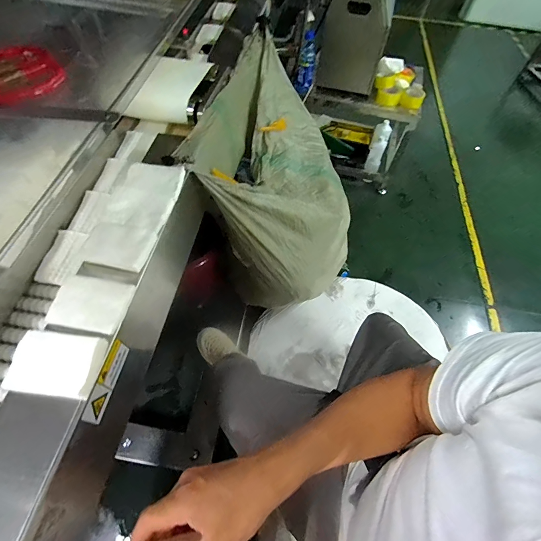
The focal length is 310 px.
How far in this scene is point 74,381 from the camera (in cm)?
37.6

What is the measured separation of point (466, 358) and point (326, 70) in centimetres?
156.6

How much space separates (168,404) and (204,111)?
1040 millimetres

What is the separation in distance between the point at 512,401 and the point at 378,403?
180mm

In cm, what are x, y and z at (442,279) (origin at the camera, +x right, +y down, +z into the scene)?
(92.7, 4.9, 168.8)

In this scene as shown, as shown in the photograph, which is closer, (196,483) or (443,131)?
(196,483)

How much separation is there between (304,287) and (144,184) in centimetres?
74.0

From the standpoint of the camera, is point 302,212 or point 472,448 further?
point 302,212

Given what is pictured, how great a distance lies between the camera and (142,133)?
2.294ft

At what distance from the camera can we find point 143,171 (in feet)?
1.815

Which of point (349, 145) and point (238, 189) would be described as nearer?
point (238, 189)

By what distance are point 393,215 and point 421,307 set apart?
61.4cm

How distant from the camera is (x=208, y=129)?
71.1 cm

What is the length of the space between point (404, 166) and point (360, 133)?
0.352 metres

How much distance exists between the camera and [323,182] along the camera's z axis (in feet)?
3.695

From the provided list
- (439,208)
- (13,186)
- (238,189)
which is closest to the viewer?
(13,186)

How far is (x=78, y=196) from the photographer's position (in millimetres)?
598

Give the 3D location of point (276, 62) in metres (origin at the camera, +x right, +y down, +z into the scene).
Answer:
(0.022, -0.689, 1.037)

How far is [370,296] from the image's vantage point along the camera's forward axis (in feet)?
4.962

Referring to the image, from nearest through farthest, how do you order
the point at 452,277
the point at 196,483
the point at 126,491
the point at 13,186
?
1. the point at 196,483
2. the point at 13,186
3. the point at 126,491
4. the point at 452,277

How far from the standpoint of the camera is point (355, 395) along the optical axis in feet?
1.297

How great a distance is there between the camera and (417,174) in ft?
6.512

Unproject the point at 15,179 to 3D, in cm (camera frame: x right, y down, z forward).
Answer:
(-43.8, -15.6, 53.9)
